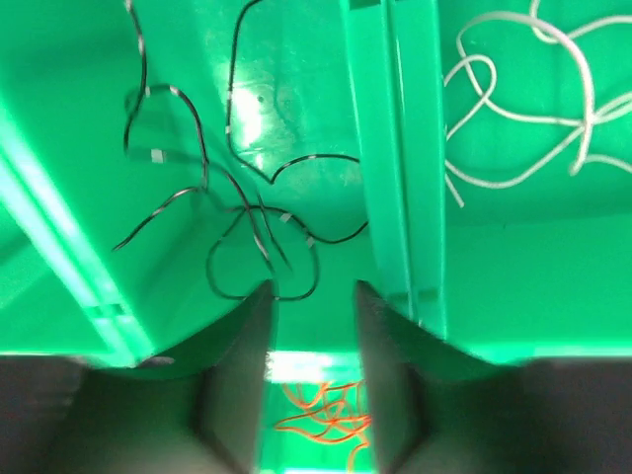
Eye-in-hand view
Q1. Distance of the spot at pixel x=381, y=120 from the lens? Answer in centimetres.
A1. ~9.3cm

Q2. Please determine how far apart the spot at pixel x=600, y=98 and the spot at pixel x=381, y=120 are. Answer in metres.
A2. ~0.114m

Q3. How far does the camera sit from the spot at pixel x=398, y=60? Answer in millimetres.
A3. ~87mm

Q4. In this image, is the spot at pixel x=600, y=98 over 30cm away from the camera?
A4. no

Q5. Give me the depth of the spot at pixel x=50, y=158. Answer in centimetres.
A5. ~12.4cm

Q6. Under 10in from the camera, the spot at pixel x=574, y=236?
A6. yes

